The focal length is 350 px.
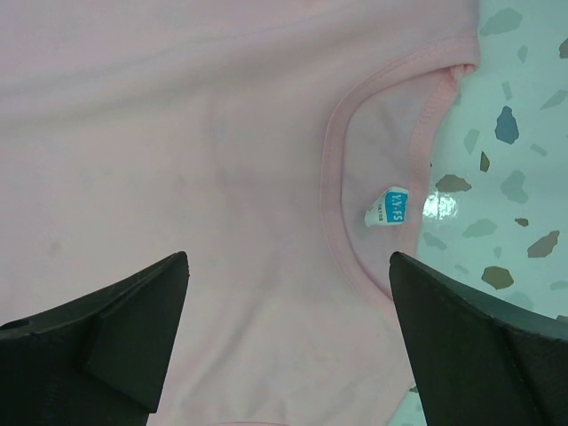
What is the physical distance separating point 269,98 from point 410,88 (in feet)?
0.277

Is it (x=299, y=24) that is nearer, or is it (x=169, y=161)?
(x=299, y=24)

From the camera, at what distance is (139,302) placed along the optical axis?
0.102m

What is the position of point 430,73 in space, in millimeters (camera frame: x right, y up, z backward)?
(80, 83, -199)

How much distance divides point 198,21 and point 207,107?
50mm

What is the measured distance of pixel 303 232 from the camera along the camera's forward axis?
243mm

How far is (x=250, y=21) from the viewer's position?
0.668 feet

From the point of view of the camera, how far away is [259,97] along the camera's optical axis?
21.7 cm

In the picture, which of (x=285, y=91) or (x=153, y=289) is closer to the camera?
(x=153, y=289)

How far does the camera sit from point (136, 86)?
0.741 ft

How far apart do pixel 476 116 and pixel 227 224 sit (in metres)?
0.173

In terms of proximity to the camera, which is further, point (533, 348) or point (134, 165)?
point (134, 165)

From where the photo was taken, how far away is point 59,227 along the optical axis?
0.888ft

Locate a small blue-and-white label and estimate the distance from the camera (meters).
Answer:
(388, 207), 0.226 meters

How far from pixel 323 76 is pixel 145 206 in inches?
6.03

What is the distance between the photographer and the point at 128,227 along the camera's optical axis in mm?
262

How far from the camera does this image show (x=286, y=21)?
201mm

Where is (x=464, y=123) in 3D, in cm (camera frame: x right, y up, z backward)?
(10.3, 5.6, -20.5)
